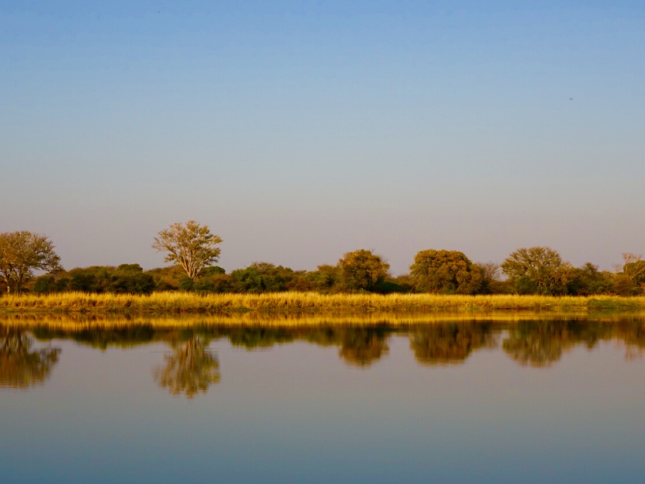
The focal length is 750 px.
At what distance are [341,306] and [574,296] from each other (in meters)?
17.0

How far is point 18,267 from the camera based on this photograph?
42930mm

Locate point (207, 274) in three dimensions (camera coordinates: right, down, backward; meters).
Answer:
(-8.31, 2.35, -53.74)

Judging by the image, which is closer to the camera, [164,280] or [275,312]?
[275,312]

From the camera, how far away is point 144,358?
15.5 metres

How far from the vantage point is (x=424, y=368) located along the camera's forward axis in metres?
14.1

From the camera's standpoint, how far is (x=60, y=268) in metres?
44.3

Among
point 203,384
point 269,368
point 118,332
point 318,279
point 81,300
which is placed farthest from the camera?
point 318,279

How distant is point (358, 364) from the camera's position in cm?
1466

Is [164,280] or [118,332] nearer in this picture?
[118,332]

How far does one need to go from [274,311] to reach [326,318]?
235 inches

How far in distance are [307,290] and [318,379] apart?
124 ft

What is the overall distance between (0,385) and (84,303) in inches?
950

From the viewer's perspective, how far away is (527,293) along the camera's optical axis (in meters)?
51.3

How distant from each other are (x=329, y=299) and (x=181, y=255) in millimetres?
17776

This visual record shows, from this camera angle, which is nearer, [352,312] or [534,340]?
[534,340]

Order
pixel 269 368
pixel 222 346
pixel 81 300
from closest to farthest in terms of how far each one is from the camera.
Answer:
pixel 269 368 < pixel 222 346 < pixel 81 300

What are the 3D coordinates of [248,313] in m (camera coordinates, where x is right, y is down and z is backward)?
(-3.56, 3.41, -35.64)

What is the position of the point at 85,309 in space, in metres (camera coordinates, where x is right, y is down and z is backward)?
(-11.18, 3.17, -34.79)

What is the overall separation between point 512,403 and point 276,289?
38007mm

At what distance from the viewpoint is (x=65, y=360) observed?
15166 mm

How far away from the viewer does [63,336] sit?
21.4 meters

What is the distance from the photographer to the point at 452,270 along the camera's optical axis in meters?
50.9
